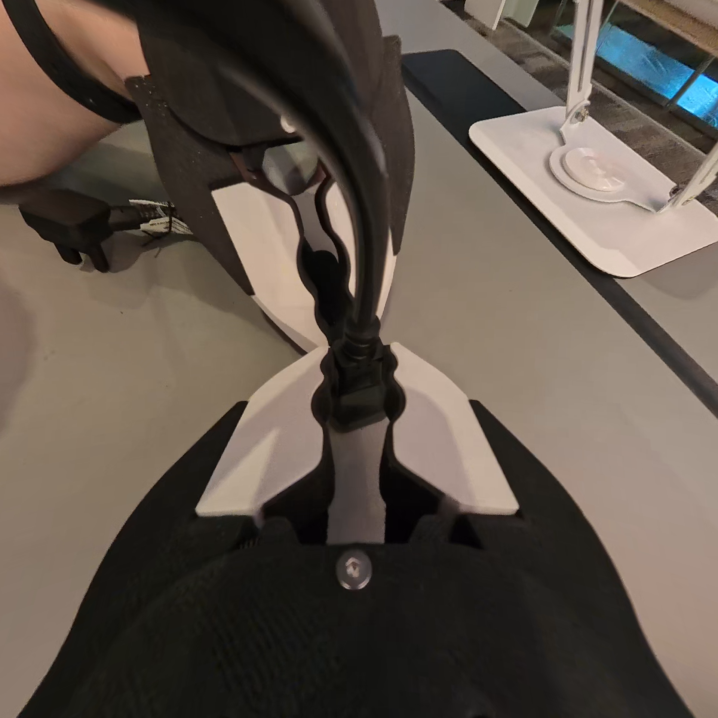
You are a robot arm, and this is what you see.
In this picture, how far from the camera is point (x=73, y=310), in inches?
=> Close to 7.7 in.
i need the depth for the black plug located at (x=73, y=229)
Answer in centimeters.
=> Looks like 17.4 cm.
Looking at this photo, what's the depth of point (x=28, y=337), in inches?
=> I'd say 7.3 in.
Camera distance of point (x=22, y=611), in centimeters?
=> It's 13.1 cm away.
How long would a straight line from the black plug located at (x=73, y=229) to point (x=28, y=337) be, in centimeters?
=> They're about 7.3 cm apart.
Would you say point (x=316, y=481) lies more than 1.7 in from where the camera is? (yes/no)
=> yes
